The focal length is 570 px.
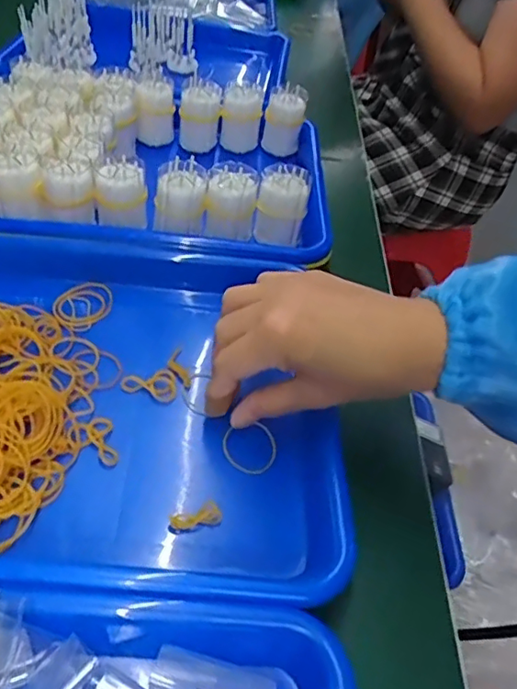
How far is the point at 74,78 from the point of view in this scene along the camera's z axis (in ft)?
1.699

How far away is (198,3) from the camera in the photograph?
0.817m

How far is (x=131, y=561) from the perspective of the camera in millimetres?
302

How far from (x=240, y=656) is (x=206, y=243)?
27.4 centimetres

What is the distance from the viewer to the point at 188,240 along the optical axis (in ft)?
1.419

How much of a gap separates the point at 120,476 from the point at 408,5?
783 mm

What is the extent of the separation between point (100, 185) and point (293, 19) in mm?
723

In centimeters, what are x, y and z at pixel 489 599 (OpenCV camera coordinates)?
(32.9, 36.3, 85.5)

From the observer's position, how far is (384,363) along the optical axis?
298 millimetres

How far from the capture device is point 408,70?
921mm

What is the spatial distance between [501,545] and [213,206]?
752 millimetres

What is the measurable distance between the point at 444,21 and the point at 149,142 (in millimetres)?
495

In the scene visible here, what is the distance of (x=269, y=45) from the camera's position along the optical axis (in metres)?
0.730

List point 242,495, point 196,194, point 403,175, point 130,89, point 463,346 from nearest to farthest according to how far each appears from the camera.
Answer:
point 463,346 < point 242,495 < point 196,194 < point 130,89 < point 403,175

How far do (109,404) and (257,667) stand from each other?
0.169m

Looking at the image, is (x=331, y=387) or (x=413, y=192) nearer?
(x=331, y=387)

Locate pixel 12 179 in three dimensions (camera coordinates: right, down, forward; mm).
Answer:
(-185, -124, 413)

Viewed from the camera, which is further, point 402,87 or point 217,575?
point 402,87

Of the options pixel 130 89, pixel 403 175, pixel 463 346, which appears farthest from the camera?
pixel 403 175

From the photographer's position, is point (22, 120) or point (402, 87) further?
point (402, 87)

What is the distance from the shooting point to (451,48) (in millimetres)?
838

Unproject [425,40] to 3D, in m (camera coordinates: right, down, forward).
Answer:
(0.256, -0.465, 0.855)

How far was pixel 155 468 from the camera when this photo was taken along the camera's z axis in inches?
13.38
